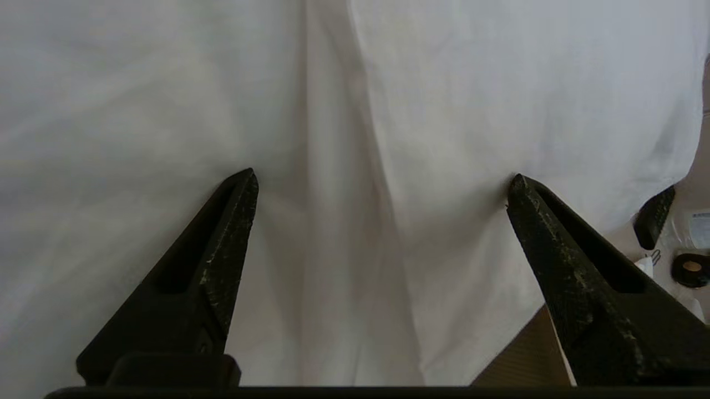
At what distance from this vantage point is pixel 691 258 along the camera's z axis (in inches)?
27.33

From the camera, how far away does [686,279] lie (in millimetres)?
697

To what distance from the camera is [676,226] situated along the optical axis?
2.282 ft

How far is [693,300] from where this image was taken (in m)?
0.699
